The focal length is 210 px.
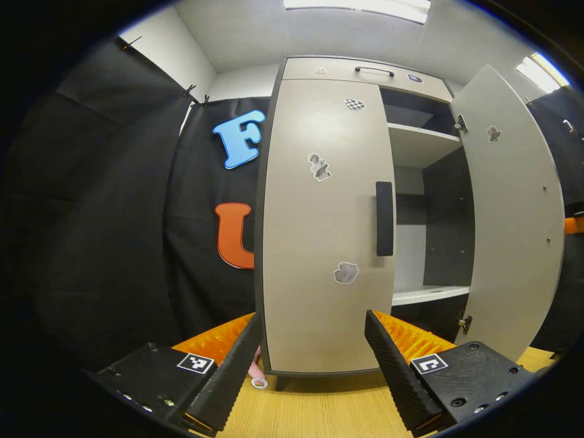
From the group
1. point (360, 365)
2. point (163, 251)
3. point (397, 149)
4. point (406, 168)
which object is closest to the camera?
point (360, 365)

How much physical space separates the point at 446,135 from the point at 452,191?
6.60 inches

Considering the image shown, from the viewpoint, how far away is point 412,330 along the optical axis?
9.2 centimetres

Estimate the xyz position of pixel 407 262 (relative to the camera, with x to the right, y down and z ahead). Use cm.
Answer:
(35.4, 15.5, 54.8)

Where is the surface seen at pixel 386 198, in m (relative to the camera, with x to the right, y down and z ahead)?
(0.152, -0.040, 0.306)

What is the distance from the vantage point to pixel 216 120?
2.604 feet

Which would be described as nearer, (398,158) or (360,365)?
(360,365)

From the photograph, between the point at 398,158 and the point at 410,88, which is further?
the point at 398,158

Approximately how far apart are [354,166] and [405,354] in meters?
0.337

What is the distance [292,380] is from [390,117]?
0.829 meters

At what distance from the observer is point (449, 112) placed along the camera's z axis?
34.4cm

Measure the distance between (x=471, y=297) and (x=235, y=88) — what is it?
1.345 m

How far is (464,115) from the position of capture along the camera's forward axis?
290 mm

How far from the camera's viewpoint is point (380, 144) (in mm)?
346

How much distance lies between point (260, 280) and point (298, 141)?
0.288 metres

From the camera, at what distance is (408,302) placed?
337 millimetres

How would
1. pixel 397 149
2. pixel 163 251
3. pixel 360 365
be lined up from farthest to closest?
pixel 163 251, pixel 397 149, pixel 360 365

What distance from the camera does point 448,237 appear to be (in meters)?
0.429

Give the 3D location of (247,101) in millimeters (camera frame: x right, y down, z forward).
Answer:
(-228, -623, 803)

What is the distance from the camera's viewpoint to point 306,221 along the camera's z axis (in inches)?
13.34

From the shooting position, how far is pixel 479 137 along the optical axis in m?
0.260

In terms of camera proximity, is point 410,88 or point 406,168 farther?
point 406,168

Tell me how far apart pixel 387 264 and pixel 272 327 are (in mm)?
247
